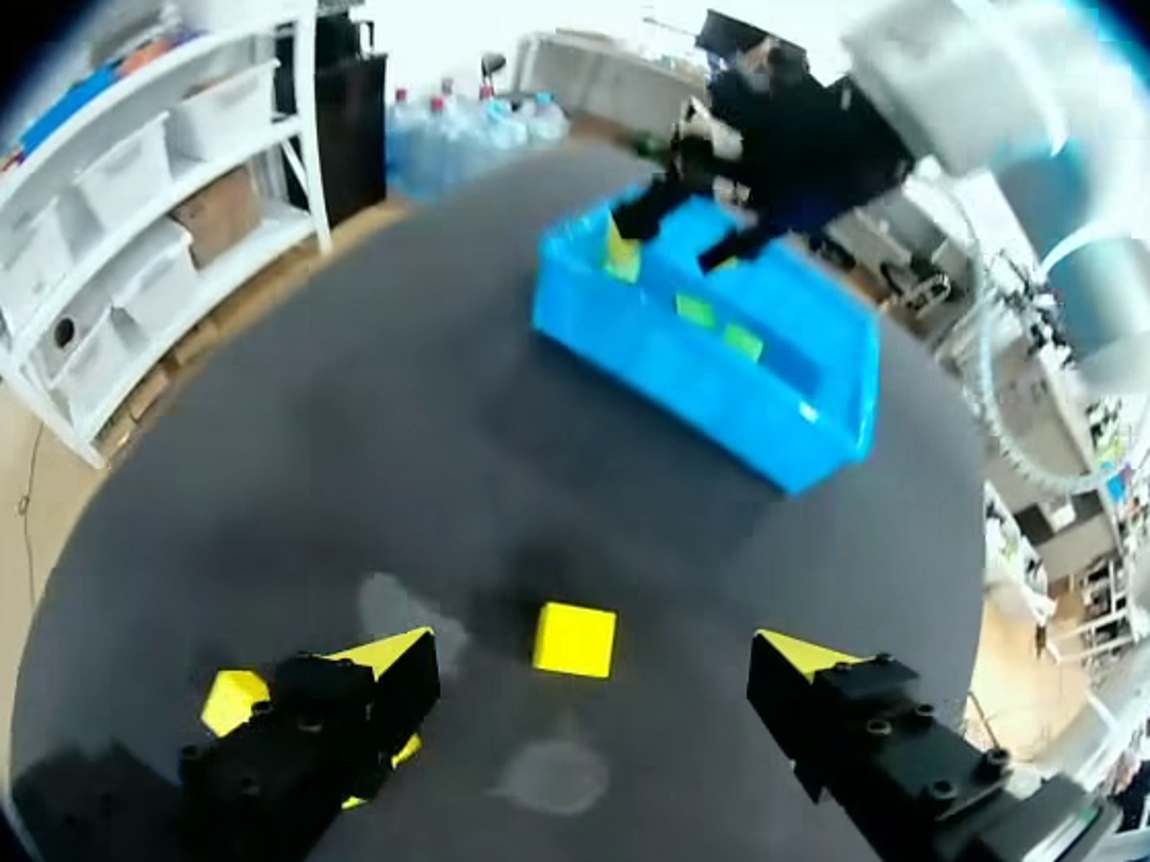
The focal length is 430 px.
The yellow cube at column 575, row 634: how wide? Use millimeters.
33 millimeters.
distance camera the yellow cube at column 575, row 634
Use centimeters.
18.3 centimeters.
